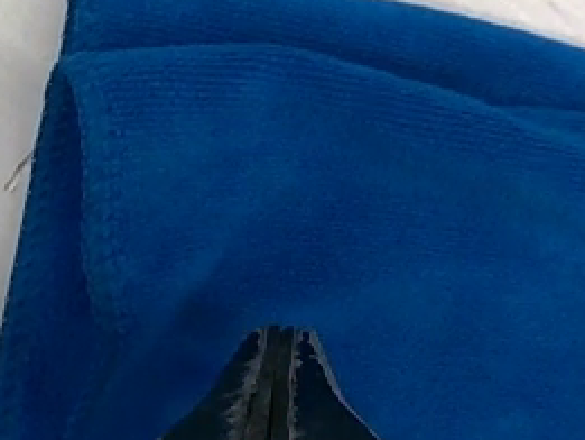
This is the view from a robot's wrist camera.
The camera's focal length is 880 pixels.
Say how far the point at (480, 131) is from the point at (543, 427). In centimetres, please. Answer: 7.0 centimeters
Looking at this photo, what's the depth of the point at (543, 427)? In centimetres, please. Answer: 19.8 centimeters
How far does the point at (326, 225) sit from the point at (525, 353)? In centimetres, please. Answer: 5.6 centimeters
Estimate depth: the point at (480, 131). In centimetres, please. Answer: 18.2 centimeters
